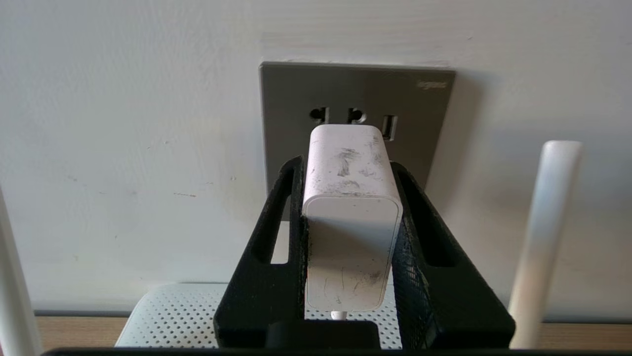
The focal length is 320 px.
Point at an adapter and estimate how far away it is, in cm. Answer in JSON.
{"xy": [351, 213], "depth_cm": 9.4}
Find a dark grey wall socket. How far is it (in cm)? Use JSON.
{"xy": [296, 99], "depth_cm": 15.0}
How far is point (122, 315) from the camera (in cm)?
24.4
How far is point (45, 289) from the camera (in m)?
0.230
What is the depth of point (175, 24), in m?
0.141
